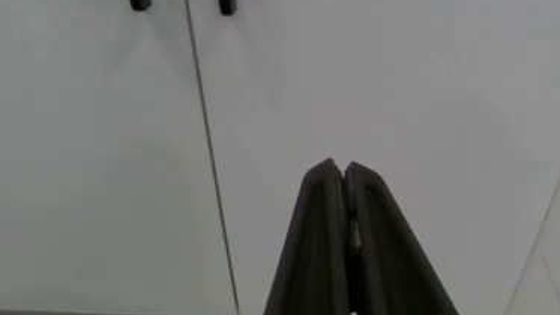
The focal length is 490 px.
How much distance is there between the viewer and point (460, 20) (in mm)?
440

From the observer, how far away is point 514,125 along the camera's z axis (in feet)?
1.61

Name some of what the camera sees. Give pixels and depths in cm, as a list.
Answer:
- white doors (401,71): 47.4 cm

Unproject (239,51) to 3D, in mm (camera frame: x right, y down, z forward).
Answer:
(-39, -100, 483)

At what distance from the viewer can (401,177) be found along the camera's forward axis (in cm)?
54.5

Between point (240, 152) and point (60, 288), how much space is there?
0.39 m

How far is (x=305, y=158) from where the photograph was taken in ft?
1.79

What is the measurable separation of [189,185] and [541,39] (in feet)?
1.31

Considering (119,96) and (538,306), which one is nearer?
(119,96)

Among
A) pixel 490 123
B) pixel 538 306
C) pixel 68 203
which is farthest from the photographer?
pixel 538 306

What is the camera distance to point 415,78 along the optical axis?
0.48m

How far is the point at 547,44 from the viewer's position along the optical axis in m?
0.44

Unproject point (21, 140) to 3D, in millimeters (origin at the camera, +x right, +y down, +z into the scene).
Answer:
(-292, -18, 575)

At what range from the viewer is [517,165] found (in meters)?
0.52

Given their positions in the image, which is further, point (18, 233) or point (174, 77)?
point (18, 233)

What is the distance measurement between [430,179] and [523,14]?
19.5 cm

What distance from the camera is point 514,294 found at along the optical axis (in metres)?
0.64

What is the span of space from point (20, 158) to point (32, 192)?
52 mm
